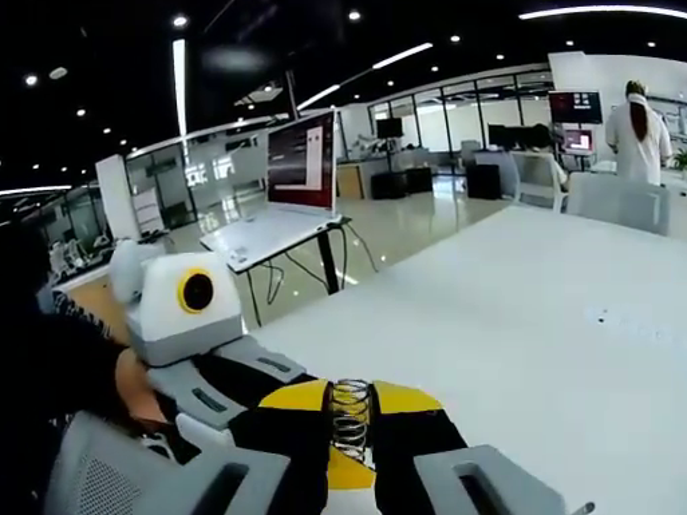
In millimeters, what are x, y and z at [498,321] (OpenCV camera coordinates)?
(288, 116, 461)

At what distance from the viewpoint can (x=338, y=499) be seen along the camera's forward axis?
0.213 m

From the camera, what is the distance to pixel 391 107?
16.865ft

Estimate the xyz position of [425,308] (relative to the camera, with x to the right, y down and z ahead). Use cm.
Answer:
(16.4, 10.1, 54.8)

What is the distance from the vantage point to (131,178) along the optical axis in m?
4.334

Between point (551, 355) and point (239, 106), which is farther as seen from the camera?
point (239, 106)

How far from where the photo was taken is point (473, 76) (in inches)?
164.91

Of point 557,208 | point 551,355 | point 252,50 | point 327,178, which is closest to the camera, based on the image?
point 551,355

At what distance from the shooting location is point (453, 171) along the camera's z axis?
4619mm

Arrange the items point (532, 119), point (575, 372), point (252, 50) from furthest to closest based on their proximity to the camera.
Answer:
point (532, 119), point (252, 50), point (575, 372)

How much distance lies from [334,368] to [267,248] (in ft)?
0.886

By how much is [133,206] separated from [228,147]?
2223mm

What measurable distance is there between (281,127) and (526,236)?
85.0 cm

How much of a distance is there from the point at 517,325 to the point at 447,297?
0.550 ft

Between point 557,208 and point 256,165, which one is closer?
point 557,208

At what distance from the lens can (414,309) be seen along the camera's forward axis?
551mm

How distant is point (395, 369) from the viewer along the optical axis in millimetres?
404

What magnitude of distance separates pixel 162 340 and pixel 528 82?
223.56 inches

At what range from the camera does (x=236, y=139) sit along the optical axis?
202.38 inches

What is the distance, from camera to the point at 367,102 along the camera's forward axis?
525.6 cm

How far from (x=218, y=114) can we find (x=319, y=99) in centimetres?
201.4

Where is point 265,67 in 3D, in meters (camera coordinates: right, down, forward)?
(-1.173, -2.943, 3.557)
